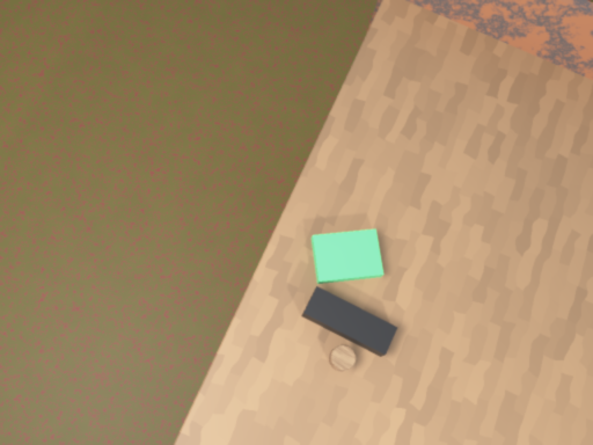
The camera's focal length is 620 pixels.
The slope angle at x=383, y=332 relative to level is 0 deg.
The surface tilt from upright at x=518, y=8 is 0 deg.
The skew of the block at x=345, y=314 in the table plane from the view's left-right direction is 27 deg.
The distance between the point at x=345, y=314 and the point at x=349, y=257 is 9 cm.
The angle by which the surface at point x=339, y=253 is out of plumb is 90 deg.
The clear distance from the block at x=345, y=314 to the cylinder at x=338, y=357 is 1 cm.
